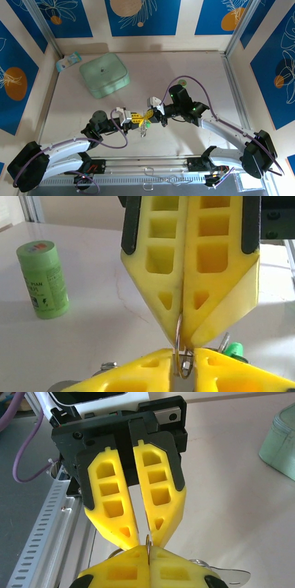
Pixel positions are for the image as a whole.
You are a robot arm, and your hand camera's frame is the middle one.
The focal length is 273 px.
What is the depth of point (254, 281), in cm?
9.4
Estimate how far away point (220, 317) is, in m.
0.093
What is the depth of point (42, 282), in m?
0.371
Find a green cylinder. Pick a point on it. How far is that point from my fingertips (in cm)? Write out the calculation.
Where the fingertips would meet: pixel (183, 362), depth ≈ 9.4 cm
Green cylinder: pixel (44, 278), depth ≈ 36.9 cm
Ahead = object depth − fingertip depth = 36.9 − 9.4 = 27.5 cm
Right of the fingertips ≈ -18.6 cm
Down from the fingertips ≈ -1.3 cm
Straight-line distance = √(ahead² + right² + down²) = √(27.5² + (-18.6)² + (-1.3)²) = 33.2 cm
